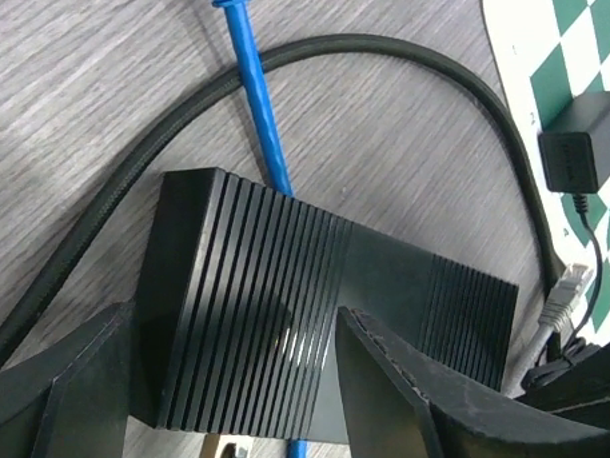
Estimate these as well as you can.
The image puts the spot at pixel (242, 30) at a depth of 6.3 in.
A string stretched from the spot at pixel (18, 50) to the spot at pixel (242, 30) would measure 2.3 in.
The spot at pixel (419, 95) is more remote from the camera than the spot at pixel (58, 270) by 4.0 in.
A string stretched from the spot at pixel (511, 373) to the spot at pixel (525, 311) would measure 1.3 in.
